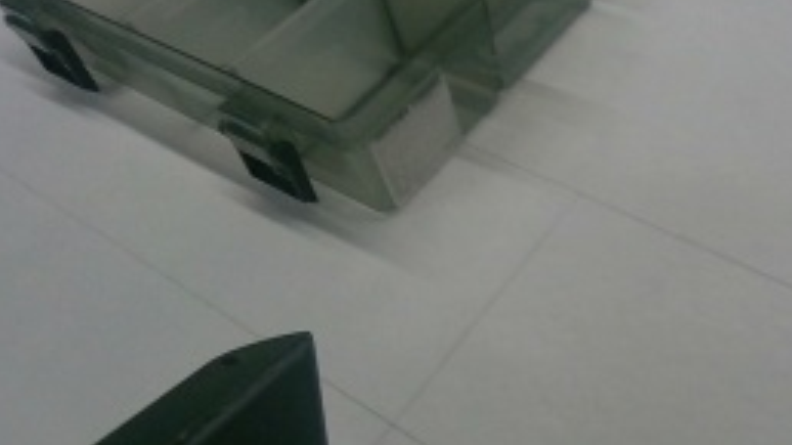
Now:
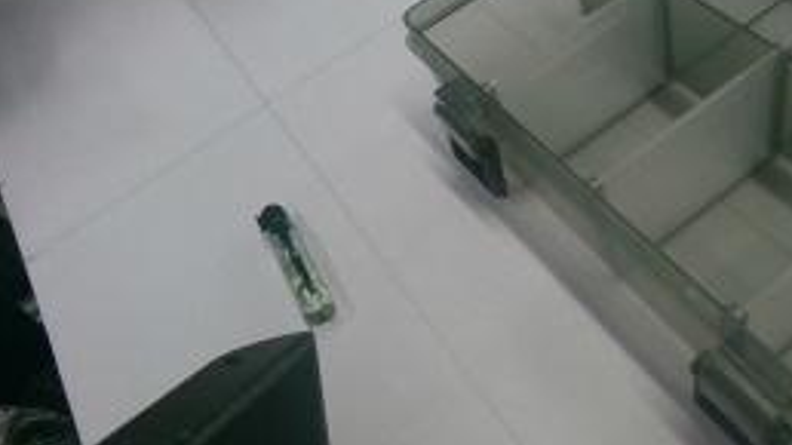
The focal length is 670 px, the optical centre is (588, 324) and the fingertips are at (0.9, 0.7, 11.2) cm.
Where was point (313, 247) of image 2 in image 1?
out of view
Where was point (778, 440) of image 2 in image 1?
[281, 152]
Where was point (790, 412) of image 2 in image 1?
[275, 126]
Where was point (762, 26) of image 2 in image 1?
out of view
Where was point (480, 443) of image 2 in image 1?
[89, 256]
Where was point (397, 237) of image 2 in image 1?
[2, 143]
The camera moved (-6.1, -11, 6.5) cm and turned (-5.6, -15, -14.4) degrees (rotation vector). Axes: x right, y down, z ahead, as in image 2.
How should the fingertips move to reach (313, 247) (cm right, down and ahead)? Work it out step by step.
In image 1: out of view, so can't triangulate
Depth ≈ 22.4 cm
Right of the camera = (x - centre x) · depth / focal length = (313 - 588) · 22.4 / 670 = -9.2 cm
Down from the camera = (y - centre y) · depth / focal length = (247 - 324) · 22.4 / 670 = -2.6 cm
From the fingertips = (right, down, depth) - fingertips = (-9.2, -2.6, 22.4) - (0.9, 0.7, 11.2) = (-10.1, -3.3, 11.2) cm
Would the fingertips close on that exact spot? no
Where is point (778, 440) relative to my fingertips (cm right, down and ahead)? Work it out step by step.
In image 1: (281, 152)
Lens distortion: small
Without the rotation = (281, 152) rotated by (5.6, 15, 14.4) degrees = (523, 48)
Disparity in y = 48 - 440 = -392 px
Pixels from centre = 48 - 324 = -276 px
Depth = (focal length · move down - pixels from centre · move ahead) / disparity = (670 · (-11) - (-276) · 6.5) / (-392) = (-7370 - (-1794)) / (-392) = -5576 / (-392) = 14.2 cm
Right of the camera = (x - centre x) · depth / focal length = (778 - 588) · 14.2 / 670 = 4.0 cm
Down from the camera = (y - centre y) · depth / focal length = (440 - 324) · 14.2 / 670 = 2.5 cm
From the fingertips = (right, down, depth) - fingertips = (4.0, 2.5, 14.2) - (0.9, 0.7, 11.2) = (3.1, 1.8, 3.0) cm
Would the fingertips close on that exact spot? no
